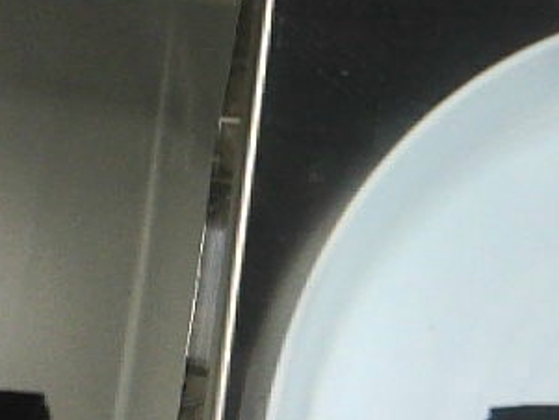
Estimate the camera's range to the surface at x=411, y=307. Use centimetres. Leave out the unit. 18.0
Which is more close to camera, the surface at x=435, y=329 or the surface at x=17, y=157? surface at x=435, y=329
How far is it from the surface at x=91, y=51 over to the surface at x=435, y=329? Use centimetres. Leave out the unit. 92.3
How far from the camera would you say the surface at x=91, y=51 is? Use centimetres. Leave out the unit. 104.8
